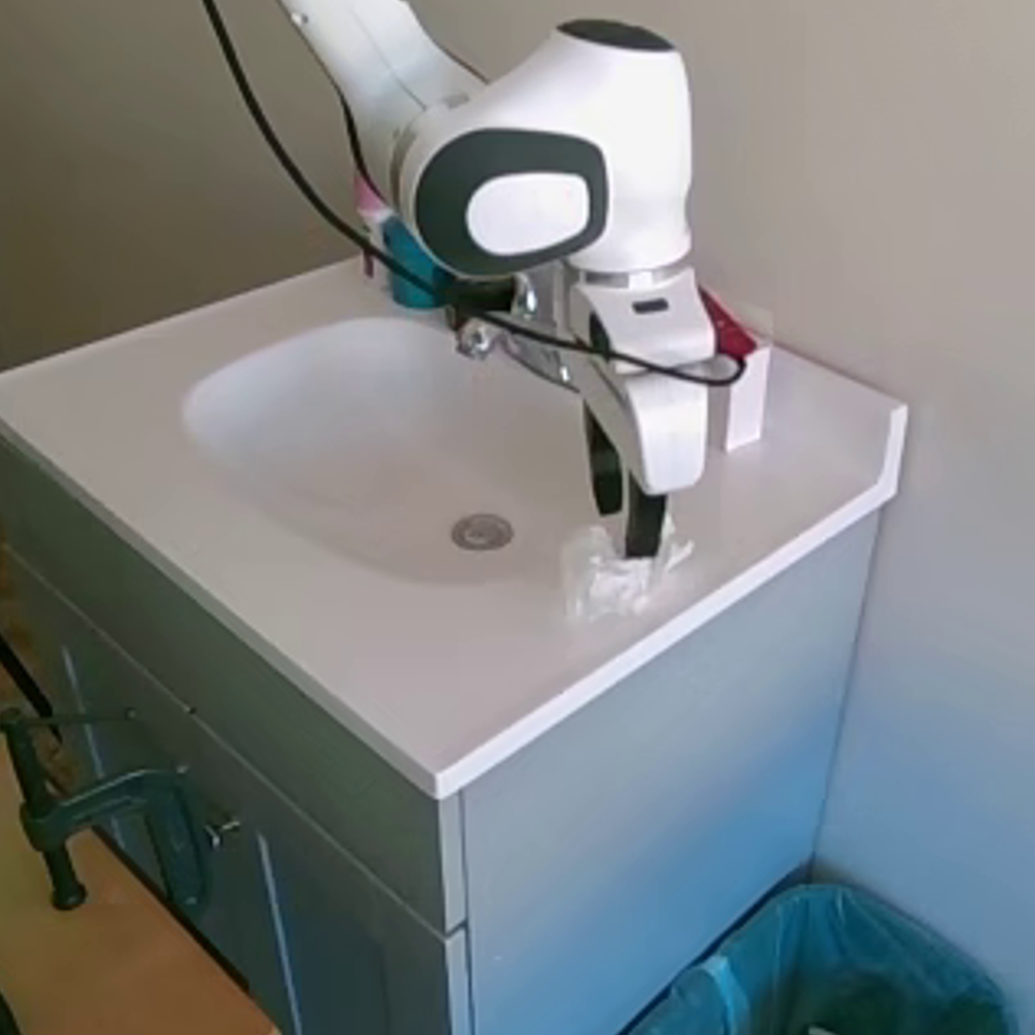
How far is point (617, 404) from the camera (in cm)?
80.5
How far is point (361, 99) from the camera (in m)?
0.763
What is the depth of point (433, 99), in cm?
72.7
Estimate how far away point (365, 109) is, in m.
0.765
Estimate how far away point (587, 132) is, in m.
0.708
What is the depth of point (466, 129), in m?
0.685
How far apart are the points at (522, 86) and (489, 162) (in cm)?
5.3
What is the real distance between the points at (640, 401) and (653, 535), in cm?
13.2
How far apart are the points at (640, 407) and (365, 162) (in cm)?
22.6
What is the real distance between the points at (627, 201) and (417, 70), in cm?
15.3
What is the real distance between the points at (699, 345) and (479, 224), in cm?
14.6
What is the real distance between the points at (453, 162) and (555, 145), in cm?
5.6
